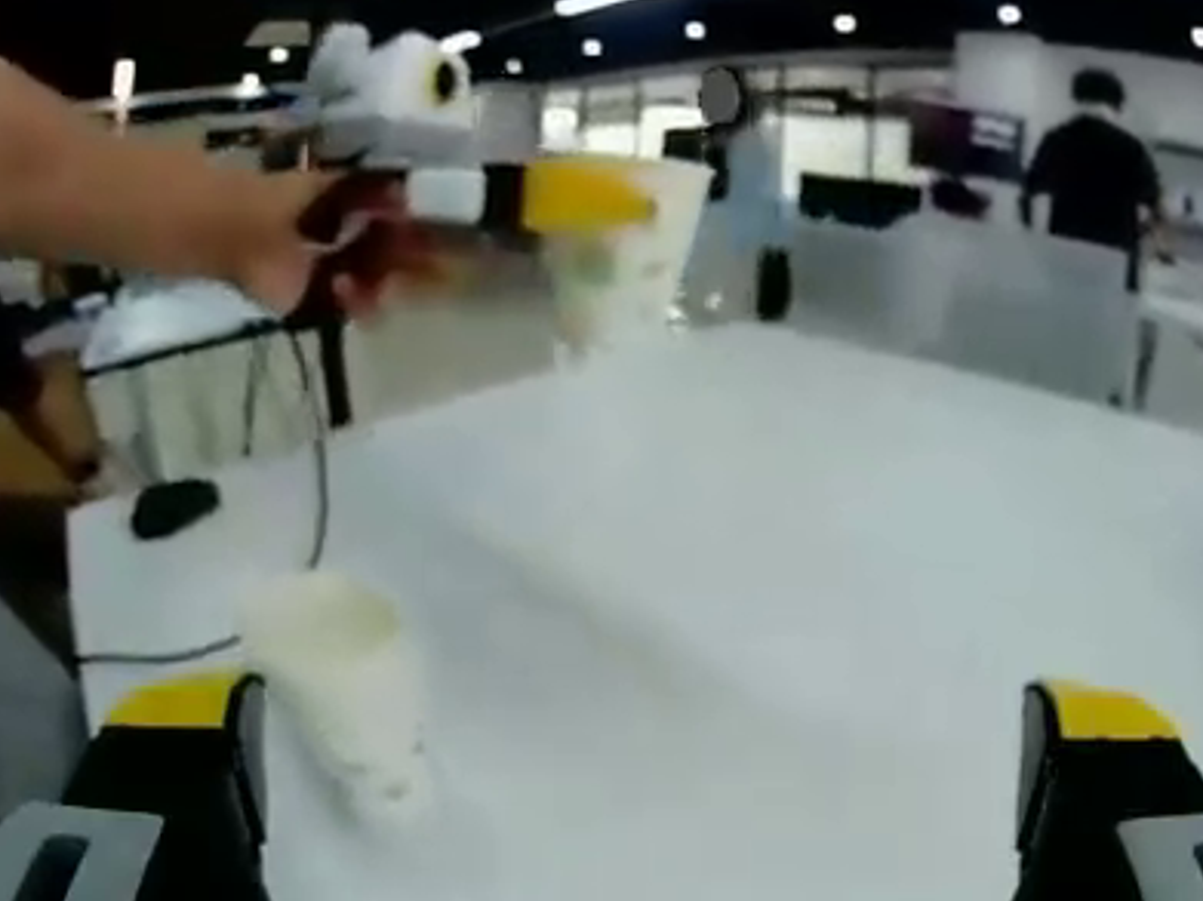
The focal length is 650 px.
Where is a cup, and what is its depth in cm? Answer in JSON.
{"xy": [613, 281], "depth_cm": 26.3}
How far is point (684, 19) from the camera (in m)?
5.257
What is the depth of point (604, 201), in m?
0.241
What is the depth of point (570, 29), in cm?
555.6
